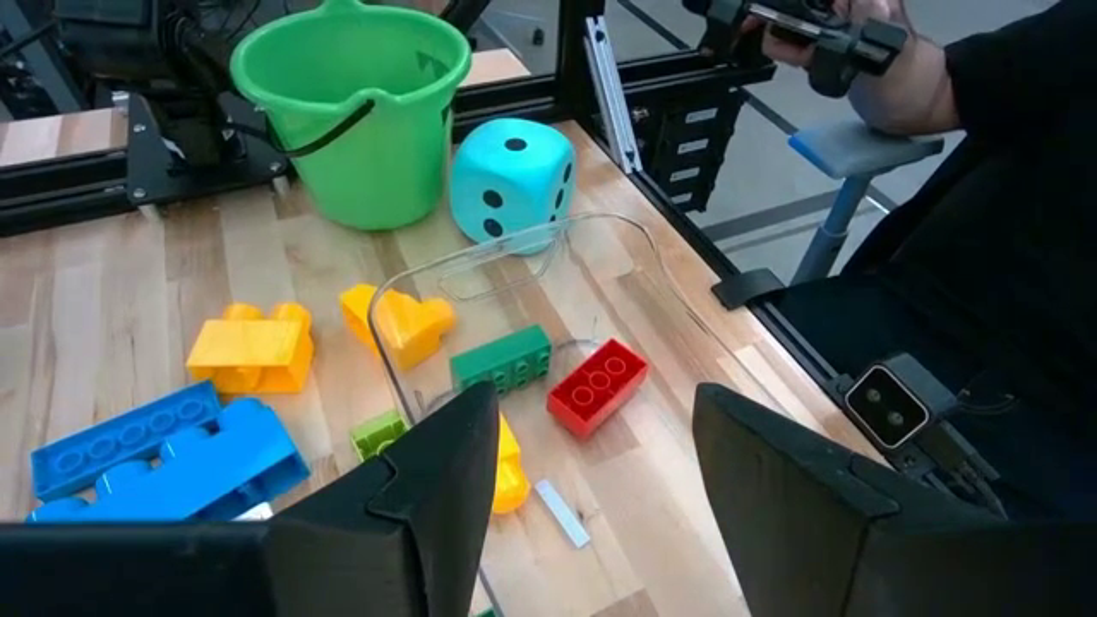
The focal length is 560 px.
> For a two-finger grasp, how wide is the small red plastic brick at <592, 393>? Round it.
4 cm.
> What's nearer the camera in this picture, the cyan die or the green plastic brick at <508, 362>?
The green plastic brick.
> What's the depth of the small red plastic brick at <592, 393> in this frame? Round it.
35 cm.
> What's the grasp width for the cyan die? Round it.
10 cm.
